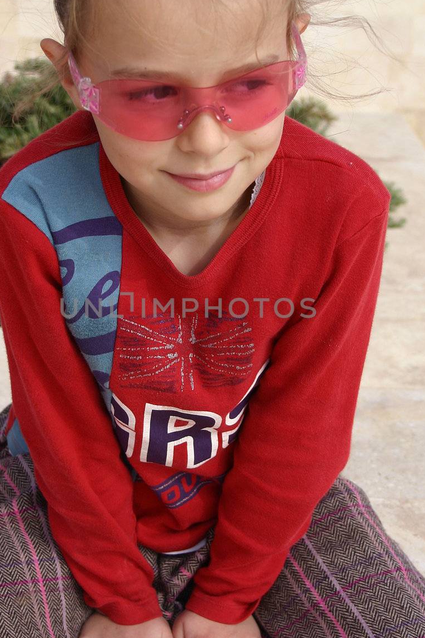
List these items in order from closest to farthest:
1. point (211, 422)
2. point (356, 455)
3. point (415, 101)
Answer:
1. point (211, 422)
2. point (356, 455)
3. point (415, 101)

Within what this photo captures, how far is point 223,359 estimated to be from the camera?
5.06 ft

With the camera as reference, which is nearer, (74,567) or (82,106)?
(82,106)

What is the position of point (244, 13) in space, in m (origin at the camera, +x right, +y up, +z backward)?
(0.04, 0.41, -1.24)

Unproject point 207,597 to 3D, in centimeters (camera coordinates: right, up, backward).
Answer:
(-1, -48, -160)

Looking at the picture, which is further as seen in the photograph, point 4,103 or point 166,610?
point 4,103

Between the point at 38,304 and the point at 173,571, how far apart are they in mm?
569

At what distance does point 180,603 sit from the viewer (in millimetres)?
1692

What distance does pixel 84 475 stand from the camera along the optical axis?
61.4 inches

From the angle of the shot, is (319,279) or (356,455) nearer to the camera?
(319,279)

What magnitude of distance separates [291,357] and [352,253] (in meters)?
0.20

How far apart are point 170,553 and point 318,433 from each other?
0.39 metres

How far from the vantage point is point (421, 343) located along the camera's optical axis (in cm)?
311

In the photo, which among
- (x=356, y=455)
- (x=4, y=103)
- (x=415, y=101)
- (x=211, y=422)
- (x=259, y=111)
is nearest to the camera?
(x=259, y=111)

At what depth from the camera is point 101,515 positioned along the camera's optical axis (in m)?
1.55

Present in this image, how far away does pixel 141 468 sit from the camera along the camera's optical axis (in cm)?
162

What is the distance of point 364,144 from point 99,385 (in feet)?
13.5

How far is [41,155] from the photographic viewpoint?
59.4 inches

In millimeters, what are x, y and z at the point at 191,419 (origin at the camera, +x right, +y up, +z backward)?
(-35, -172, -1573)

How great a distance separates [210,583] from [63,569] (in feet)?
0.85

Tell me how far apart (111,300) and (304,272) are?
313mm

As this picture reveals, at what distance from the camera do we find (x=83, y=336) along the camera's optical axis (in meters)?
1.53

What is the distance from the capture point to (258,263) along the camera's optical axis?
1.47 meters
